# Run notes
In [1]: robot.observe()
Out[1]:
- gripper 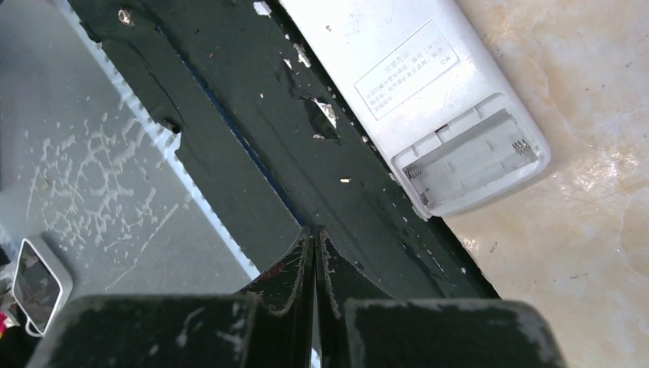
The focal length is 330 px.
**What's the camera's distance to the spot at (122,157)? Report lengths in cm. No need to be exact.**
25 centimeters

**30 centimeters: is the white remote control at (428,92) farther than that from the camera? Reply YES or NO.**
NO

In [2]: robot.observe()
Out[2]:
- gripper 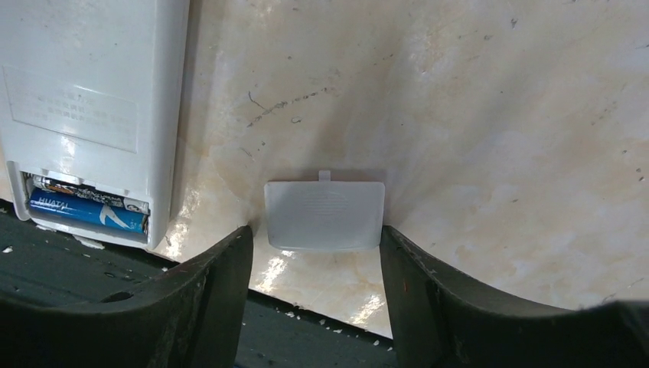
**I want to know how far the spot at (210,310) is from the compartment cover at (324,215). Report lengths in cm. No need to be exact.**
6 centimeters

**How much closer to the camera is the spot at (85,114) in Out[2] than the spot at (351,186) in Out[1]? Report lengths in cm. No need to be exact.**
7 centimeters

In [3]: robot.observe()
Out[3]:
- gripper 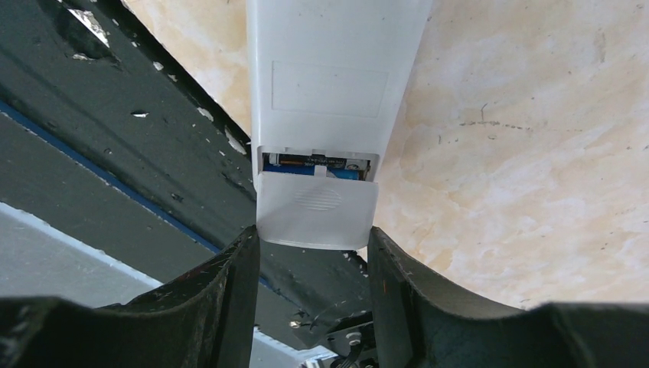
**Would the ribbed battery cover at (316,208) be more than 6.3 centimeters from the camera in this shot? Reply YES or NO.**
YES

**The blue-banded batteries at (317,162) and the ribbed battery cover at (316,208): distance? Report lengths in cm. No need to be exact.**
2 centimeters

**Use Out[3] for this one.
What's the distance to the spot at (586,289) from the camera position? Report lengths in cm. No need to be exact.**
26 centimeters

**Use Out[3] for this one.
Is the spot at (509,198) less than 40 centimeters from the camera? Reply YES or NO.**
YES

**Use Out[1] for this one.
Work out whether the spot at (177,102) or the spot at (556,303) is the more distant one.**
the spot at (177,102)

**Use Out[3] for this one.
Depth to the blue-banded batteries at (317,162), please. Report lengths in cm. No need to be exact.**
14 centimeters

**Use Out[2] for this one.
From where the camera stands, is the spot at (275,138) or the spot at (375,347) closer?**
the spot at (275,138)

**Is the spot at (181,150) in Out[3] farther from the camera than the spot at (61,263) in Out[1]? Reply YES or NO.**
NO

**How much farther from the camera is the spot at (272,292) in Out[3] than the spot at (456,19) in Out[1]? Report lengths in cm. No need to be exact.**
12 centimeters

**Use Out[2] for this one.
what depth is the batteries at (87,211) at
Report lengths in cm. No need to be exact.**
13 centimeters

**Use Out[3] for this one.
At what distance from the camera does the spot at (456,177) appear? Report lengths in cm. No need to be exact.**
17 centimeters

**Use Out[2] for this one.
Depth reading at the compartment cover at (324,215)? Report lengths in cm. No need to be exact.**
14 centimeters

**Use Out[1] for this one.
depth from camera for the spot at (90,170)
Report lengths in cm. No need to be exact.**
28 centimeters

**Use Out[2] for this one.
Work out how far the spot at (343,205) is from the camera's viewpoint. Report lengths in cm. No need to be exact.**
14 centimeters

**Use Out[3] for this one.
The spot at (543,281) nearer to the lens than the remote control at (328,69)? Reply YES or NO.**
NO

